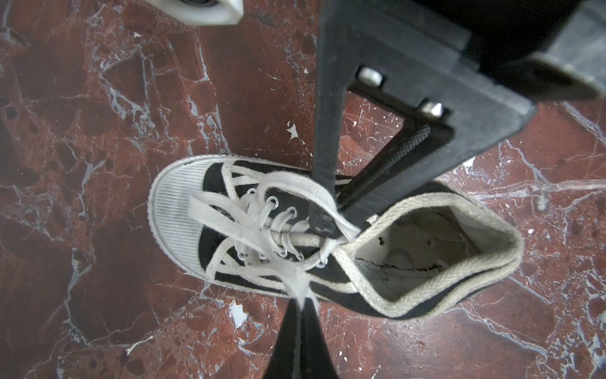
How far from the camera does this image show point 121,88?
0.19 metres

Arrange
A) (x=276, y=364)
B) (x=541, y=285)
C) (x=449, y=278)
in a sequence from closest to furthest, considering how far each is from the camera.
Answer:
1. (x=276, y=364)
2. (x=449, y=278)
3. (x=541, y=285)

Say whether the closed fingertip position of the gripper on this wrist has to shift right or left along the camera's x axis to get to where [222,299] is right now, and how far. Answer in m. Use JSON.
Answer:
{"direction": "left", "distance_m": 0.069}

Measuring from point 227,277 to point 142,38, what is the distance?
0.21 metres

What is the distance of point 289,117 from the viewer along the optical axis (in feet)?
0.62

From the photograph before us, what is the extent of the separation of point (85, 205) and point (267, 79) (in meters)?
0.20

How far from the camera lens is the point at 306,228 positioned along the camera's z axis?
0.399 ft

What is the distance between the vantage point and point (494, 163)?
18.4 cm

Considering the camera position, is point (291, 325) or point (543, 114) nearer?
point (291, 325)

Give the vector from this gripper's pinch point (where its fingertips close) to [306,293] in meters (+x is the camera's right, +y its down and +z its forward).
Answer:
(0.004, 0.007, 0.031)

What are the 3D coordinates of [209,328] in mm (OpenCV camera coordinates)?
(-80, 114, 186)

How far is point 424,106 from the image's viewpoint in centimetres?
6.5

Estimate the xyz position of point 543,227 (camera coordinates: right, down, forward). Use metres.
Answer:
(0.207, 0.031, 0.182)

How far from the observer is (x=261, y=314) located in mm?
185

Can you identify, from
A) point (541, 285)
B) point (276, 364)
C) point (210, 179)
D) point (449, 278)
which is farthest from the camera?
point (541, 285)

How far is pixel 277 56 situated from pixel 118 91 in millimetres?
148

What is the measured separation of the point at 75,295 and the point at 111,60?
0.659ft

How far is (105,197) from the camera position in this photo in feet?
0.63

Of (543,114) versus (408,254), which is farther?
(543,114)

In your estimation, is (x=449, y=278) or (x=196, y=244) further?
(x=196, y=244)

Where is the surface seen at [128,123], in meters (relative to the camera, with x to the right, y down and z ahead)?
(-0.157, -0.055, 0.193)

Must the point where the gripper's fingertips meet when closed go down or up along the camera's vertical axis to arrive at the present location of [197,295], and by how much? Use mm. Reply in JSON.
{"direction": "down", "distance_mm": 37}

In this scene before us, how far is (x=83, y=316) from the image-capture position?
0.19 metres

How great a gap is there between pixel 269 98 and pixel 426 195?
146 millimetres

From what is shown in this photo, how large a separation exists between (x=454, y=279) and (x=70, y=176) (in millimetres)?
308

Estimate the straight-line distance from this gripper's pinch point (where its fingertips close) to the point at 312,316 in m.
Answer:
0.02

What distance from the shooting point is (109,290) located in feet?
0.62
